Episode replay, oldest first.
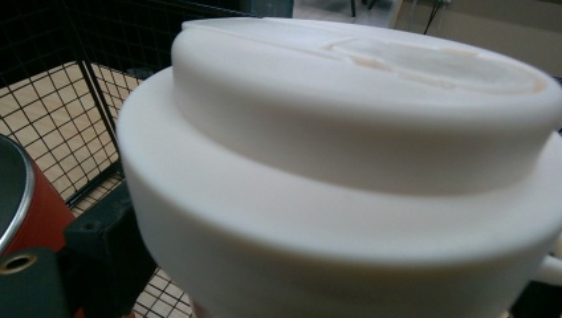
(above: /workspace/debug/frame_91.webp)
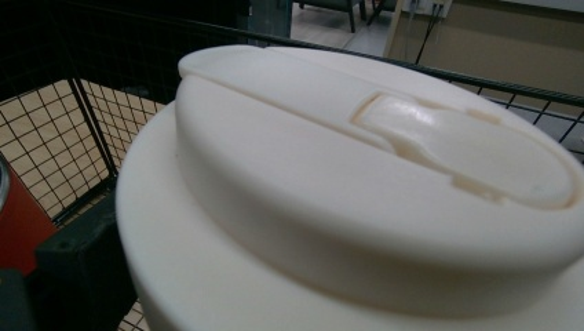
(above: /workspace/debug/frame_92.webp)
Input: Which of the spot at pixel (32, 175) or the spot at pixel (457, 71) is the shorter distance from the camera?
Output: Looks like the spot at pixel (32, 175).
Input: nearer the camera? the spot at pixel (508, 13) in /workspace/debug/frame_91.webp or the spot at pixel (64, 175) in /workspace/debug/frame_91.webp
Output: The spot at pixel (64, 175) in /workspace/debug/frame_91.webp is closer.
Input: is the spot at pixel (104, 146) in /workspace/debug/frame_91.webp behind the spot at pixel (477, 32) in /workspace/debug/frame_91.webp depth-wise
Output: No
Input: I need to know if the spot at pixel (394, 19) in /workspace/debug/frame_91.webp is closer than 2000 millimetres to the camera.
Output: Yes
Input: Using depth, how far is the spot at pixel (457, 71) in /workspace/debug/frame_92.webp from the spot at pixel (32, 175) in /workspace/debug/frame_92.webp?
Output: roughly 1429 millimetres
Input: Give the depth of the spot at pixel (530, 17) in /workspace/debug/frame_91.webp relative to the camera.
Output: That's 1048 millimetres.
